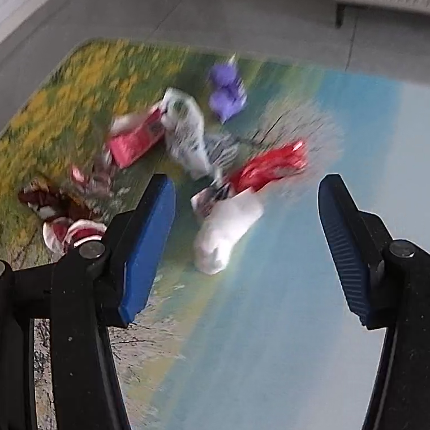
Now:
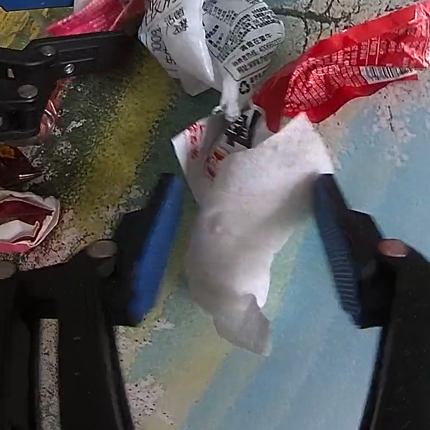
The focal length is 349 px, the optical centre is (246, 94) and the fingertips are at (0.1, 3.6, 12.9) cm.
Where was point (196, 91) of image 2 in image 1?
[197, 177]
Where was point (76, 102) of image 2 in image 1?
[123, 178]
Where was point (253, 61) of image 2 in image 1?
[226, 163]
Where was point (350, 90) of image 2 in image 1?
[269, 178]
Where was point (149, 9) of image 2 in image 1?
[173, 137]
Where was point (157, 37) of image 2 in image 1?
[181, 152]
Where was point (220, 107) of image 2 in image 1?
[213, 182]
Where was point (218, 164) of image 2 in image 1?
[210, 209]
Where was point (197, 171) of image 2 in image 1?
[199, 213]
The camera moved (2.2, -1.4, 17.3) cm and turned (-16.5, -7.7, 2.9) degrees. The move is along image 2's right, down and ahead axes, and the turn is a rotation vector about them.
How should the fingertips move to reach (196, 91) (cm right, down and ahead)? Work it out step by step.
Match in image 1: (197, 177)
Lens distortion: small
Corrected for the turn = (197, 177) rotated by (16.5, 7.7, -2.9) degrees = (247, 76)
Disparity in x = 247 - 196 = 51 px
Pixels from centre = 247 - 246 = 1 px
Depth = (focal length * move right - pixels from centre * move ahead) / disparity = (349 * 2.2 - 1 * 17.3) / 51 = (767.8 - 17.3) / 51 = 750.5 / 51 = 14.7 cm
Right of the camera = (x - centre x) * depth / focal length = (196 - 246) * 14.7 / 349 = -2.1 cm
Down from the camera = (y - centre y) * depth / focal length = (91 - 94) * 14.7 / 349 = -0.1 cm
From the fingertips = (right, down, depth) - fingertips = (-2.1, -0.1, 14.7) - (0.1, 3.6, 12.9) = (-2.2, -3.7, 1.8) cm
Would closing now pinch that exact spot? no
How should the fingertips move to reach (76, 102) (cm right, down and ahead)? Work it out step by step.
Match in image 1: (123, 178)
Lens distortion: significant, but it mostly cancels in the depth
Corrected for the turn = (123, 178) rotated by (16.5, 7.7, -2.9) degrees = (178, 79)
Disparity in x = 178 - 76 = 102 px
Pixels from centre = 178 - 246 = -68 px
Depth = (focal length * move right - pixels from centre * move ahead) / disparity = (349 * 2.2 - (-68) * 17.3) / 102 = (767.8 - (-1176.4)) / 102 = 1944.2 / 102 = 19.1 cm
Right of the camera ≈ -10.2 cm
Down from the camera ≈ 0.5 cm
From the fingertips = (right, down, depth) - fingertips = (-10.2, 0.5, 19.1) - (0.1, 3.6, 12.9) = (-10.3, -3.1, 6.2) cm
Would closing now pinch that exact spot? no
